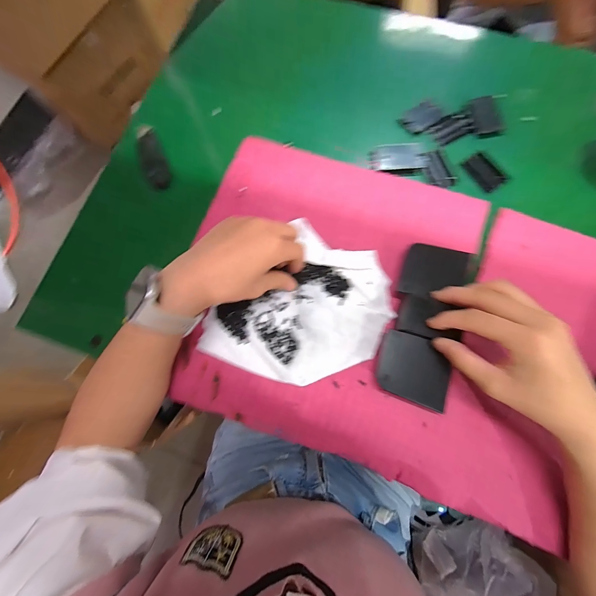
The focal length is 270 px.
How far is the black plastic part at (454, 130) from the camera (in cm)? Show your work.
Opposite edges: (432, 138), (473, 119)
Physical span ≈ 5.8 cm
Apparent span = sqrt((473 - 432)^2 + (138 - 119)^2) = 45 px
Distance from the camera = focal length * physical span / apparent span = 270 * 5.8 / 45 = 34.8 cm
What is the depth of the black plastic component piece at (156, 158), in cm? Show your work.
Opposite edges: (139, 128), (164, 190)
Physical span ≈ 8.8 cm
Apparent span = sqrt((164 - 139)^2 + (190 - 128)^2) = 67 px
Distance from the camera = focal length * physical span / apparent span = 270 * 8.8 / 67 = 35.5 cm
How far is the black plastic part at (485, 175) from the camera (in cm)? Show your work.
Opposite edges: (470, 155), (499, 187)
Physical span ≈ 5.4 cm
Apparent span = sqrt((499 - 470)^2 + (187 - 155)^2) = 43 px
Distance from the camera = focal length * physical span / apparent span = 270 * 5.4 / 43 = 33.9 cm
